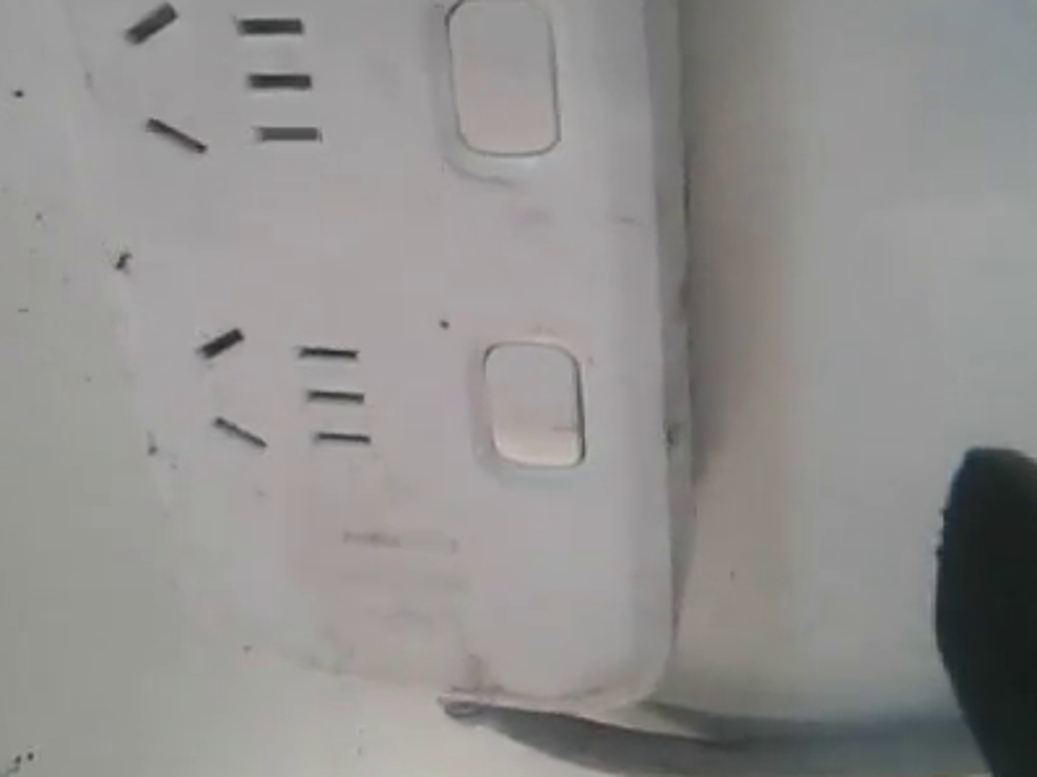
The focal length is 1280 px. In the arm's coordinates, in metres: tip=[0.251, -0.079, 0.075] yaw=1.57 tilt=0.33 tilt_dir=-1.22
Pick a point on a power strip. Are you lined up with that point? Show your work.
Power strip: pixel (367, 154)
Spot straight below the gripper: (537, 360)
Gap right in the image ≈ -0.020 m
Gap up in the image ≈ 0.024 m
Image right, in the arm's axes = (cos(yaw), sin(yaw)) = (cos(1.57), sin(1.57)) = (0.001, 1.000)
Image up, in the arm's axes = (-sin(yaw), cos(yaw)) = (-1.000, 0.001)
Move = gap right * image right + gap up * image up = -0.020 * (0.001, 1.000) + 0.024 * (-1.000, 0.001) = (-0.024, -0.020) m
Goal = tip + move = (0.251, -0.079) + (-0.024, -0.020) = (0.227, -0.099) m
Distance to move = sqrt((-0.024)^2 + (-0.020)^2) = 0.031 m
Lined up (within 0.02 m)? 0.031 >= 0.02, so no
